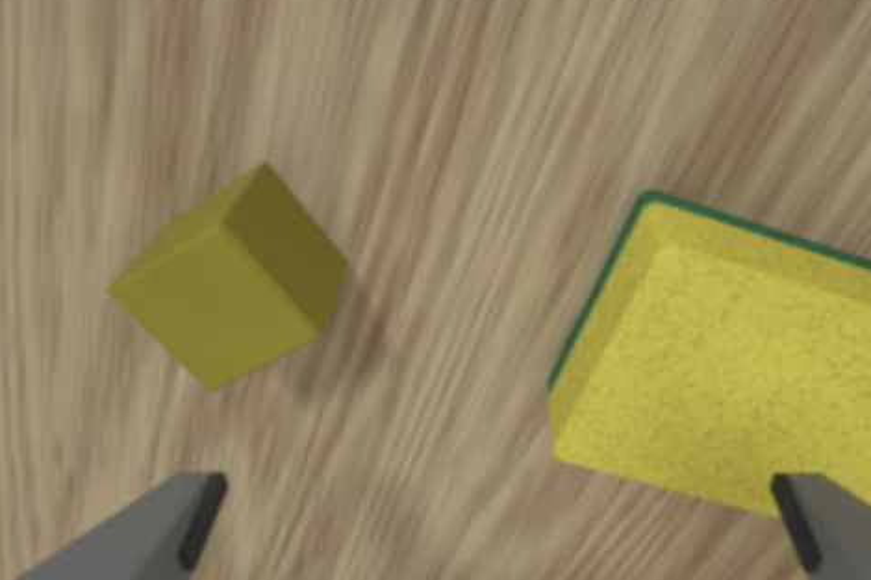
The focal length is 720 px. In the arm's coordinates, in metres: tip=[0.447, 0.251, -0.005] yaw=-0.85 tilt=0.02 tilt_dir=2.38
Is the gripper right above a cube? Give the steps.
Cube: at (234, 280)
Spot straight below the gripper: (500, 302)
Error right in the picture ≈ -0.053 m
Error up in the picture ≈ 0.026 m
Picture right, in the arm's axes = (cos(yaw), sin(yaw)) = (cos(-0.85), sin(-0.85)) = (0.660, -0.751)
Picture up, in the arm's axes = (-sin(yaw), cos(yaw)) = (0.751, 0.660)
Move = error right × picture right + error up × picture up = -0.053 × (0.660, -0.751) + 0.026 × (0.751, 0.660) = (-0.015, 0.057) m
New position = tip + move = (0.447, 0.251) + (-0.015, 0.057) = (0.432, 0.308) m
Distance to move = √((-0.015)² + 0.057²) = 0.059 m
Lined up (within 0.02 m)? 0.059 ≥ 0.02, so no
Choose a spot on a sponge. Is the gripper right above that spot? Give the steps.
Sponge: at (786, 367)
Spot straight below the gripper: (500, 302)
Error right in the picture ≈ 0.061 m
Error up in the picture ≈ 0.003 m
Picture right, in the arm's axes = (cos(yaw), sin(yaw)) = (cos(-0.85), sin(-0.85)) = (0.660, -0.751)
Picture up, in the arm's axes = (-sin(yaw), cos(yaw)) = (0.751, 0.660)
Move = error right × picture right + error up × picture up = 0.061 × (0.660, -0.751) + 0.003 × (0.751, 0.660) = (0.043, -0.044) m
New position = tip + move = (0.447, 0.251) + (0.043, -0.044) = (0.490, 0.207) m
Distance to move = √(0.043² + (-0.044)²) = 0.062 m
Lined up (within 0.02 m)? 0.062 ≥ 0.02, so no
